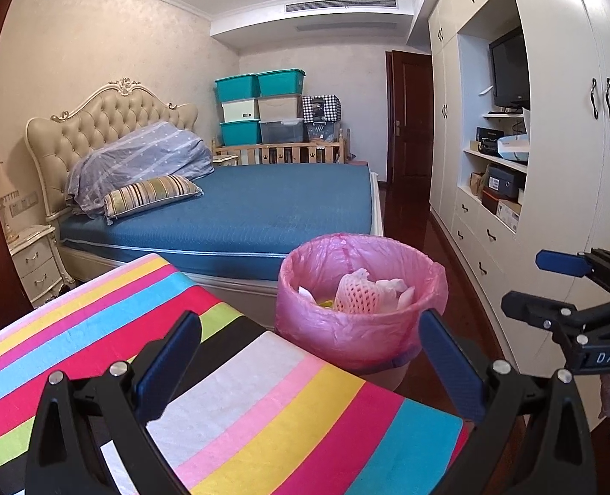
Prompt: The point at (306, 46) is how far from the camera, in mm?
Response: I'd say 3063 mm.

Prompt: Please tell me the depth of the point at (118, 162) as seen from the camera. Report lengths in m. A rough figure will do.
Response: Close to 1.30 m.

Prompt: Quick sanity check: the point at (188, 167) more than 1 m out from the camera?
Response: yes

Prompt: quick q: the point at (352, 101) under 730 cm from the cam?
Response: yes

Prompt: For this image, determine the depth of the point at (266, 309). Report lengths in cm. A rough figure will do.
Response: It's about 92 cm away.

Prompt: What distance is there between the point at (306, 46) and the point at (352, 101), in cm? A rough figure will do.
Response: 113 cm or so.

